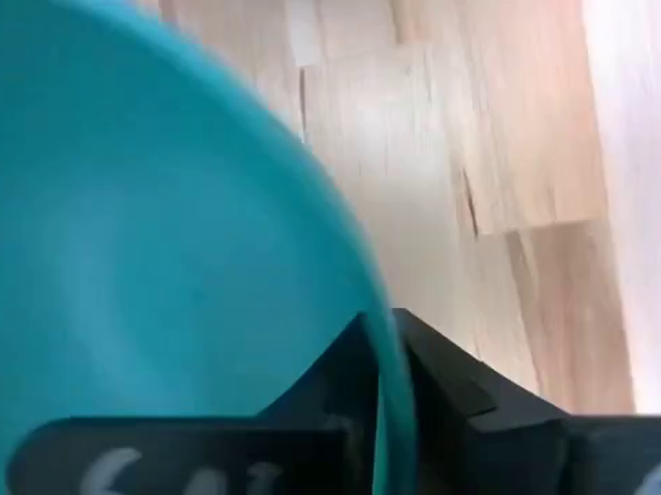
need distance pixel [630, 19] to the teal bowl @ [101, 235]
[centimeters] Around 16.6 centimeters, point to point.
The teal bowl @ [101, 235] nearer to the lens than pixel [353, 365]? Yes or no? no
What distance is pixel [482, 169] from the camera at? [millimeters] Somewhere near 134 millimeters.
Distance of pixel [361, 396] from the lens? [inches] Its depth is about 2.6 inches.
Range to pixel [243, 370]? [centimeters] Roughly 13.5 centimeters.
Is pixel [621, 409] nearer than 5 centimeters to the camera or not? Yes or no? no
